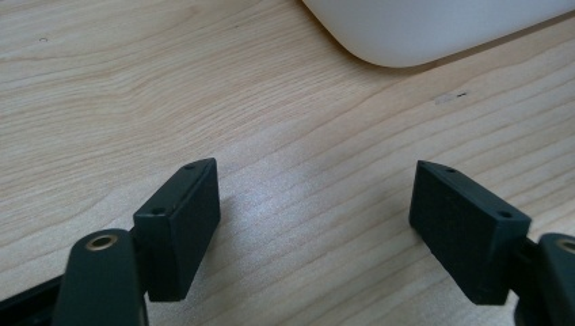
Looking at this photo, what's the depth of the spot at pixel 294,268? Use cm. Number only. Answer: 9.9
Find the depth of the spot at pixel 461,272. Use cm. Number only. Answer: 7.2
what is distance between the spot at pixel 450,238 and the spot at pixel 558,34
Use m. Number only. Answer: 0.156
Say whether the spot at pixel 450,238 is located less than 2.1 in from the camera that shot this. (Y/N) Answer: N
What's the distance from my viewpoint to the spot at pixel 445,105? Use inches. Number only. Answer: 5.2
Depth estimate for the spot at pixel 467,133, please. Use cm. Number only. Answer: 12.5
